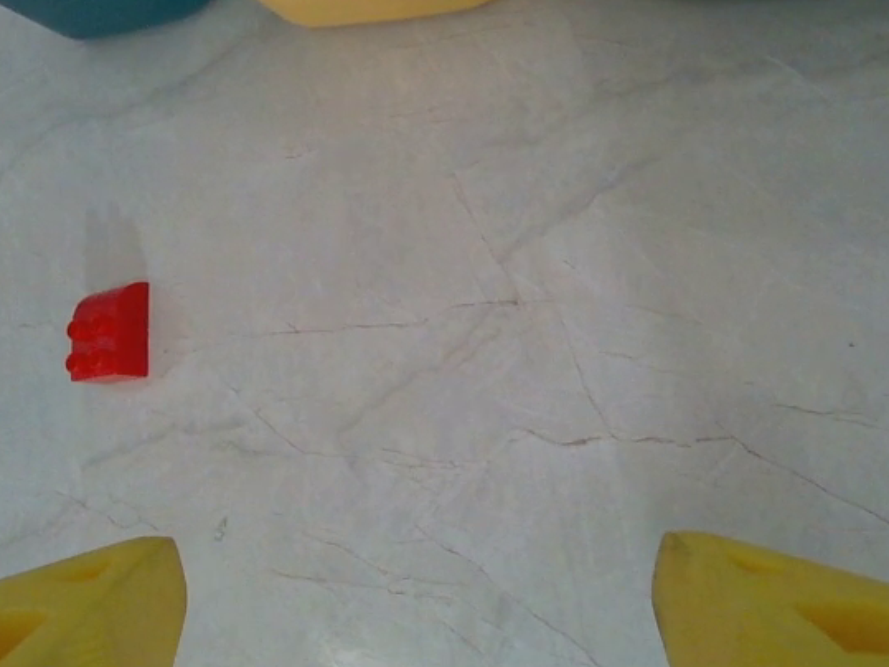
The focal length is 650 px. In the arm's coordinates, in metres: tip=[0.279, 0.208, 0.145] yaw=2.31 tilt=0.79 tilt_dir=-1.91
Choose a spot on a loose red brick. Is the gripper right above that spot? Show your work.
Loose red brick: at (111, 334)
Going straight down, the gripper lands at: (591, 509)
Gap right in the picture ≈ -0.210 m
Gap up in the picture ≈ 0.075 m
Picture right, in the arm's axes = (cos(yaw), sin(yaw)) = (cos(2.31), sin(2.31)) = (-0.674, 0.739)
Picture up, in the arm's axes = (-sin(yaw), cos(yaw)) = (-0.739, -0.674)
Move = gap right × picture right + gap up × picture up = -0.210 × (-0.674, 0.739) + 0.075 × (-0.739, -0.674) = (0.086, -0.206) m
Target = tip + move = (0.279, 0.208) + (0.086, -0.206) = (0.365, 0.002) m
Distance to move = √(0.086² + (-0.206)²) = 0.223 m
Lined up (within 0.02 m)? 0.223 ≥ 0.02, so no
